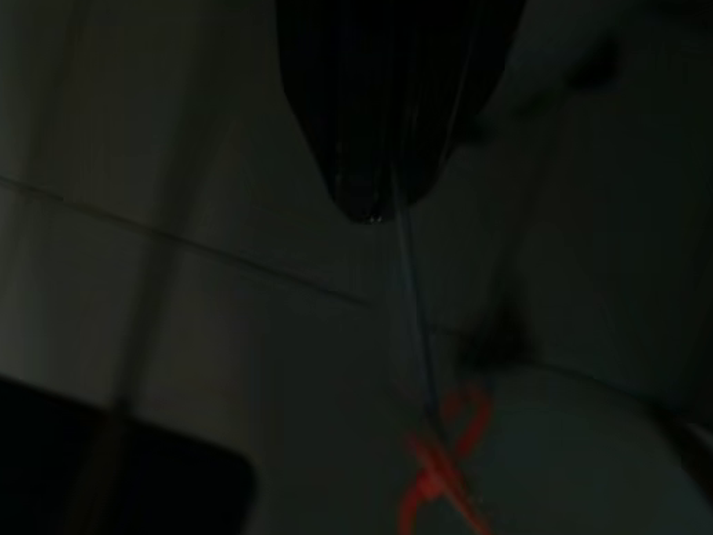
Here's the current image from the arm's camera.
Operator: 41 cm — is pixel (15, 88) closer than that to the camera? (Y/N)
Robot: N
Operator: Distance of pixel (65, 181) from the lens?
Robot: I'd say 76.9 cm.
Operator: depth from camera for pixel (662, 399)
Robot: It's 79.3 cm away.
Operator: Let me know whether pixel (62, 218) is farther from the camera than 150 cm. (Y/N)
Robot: N
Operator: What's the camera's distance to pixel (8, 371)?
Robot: I'd say 74.0 cm.
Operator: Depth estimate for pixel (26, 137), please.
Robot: Its depth is about 77.7 cm.
